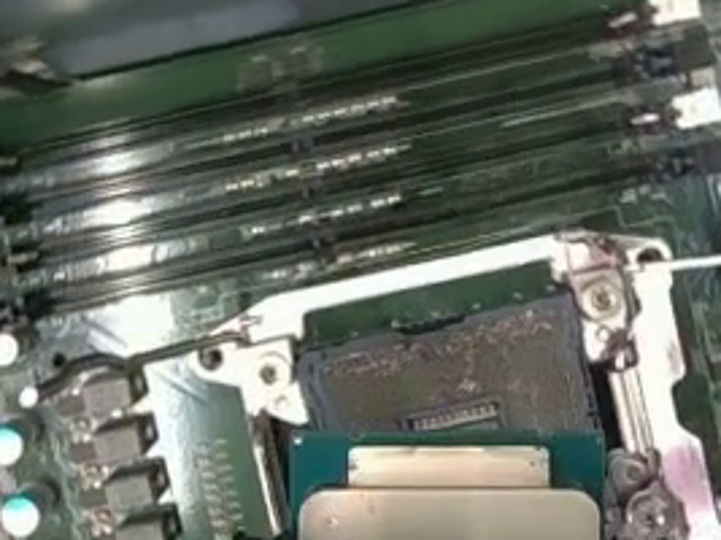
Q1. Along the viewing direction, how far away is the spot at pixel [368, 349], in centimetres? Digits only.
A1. 22.7

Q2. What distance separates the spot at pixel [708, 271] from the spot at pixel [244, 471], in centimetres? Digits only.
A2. 10.8

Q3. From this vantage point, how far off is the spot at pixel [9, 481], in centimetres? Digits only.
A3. 23.7

